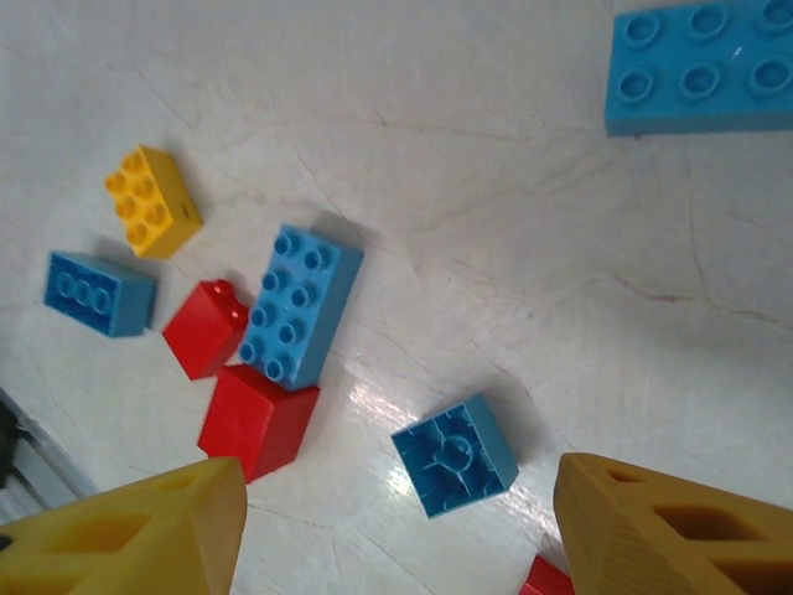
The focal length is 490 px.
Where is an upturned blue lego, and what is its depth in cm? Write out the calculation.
Position in the image: (455, 455)
Endpoints: (411, 480), (504, 436)
Span in the image = √((504 − 411)² + (480 − 436)²) = 103 px
Actual span ≈ 3.7 cm
Depth = focal length × actual span ÷ span in the image = 490 × 3.7 ÷ 103 = 17.6 cm
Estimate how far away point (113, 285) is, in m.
0.25
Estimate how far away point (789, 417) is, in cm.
14.3
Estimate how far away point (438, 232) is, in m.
0.19
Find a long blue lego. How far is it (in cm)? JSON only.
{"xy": [700, 65], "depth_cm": 13.2}
